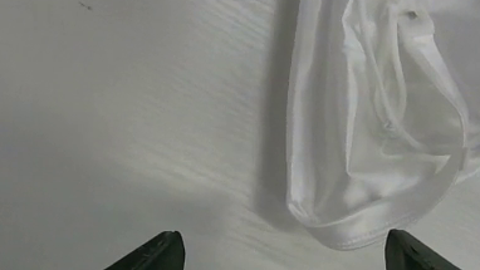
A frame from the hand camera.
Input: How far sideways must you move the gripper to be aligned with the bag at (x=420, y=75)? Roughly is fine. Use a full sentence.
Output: Measured sideways from the fingers, the position of the bag at (x=420, y=75) is 0.07m right.
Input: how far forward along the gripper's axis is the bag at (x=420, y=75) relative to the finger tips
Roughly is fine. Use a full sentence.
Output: Looking down the gripper's axis, the fingertips are behind the bag at (x=420, y=75) by 0.11m.
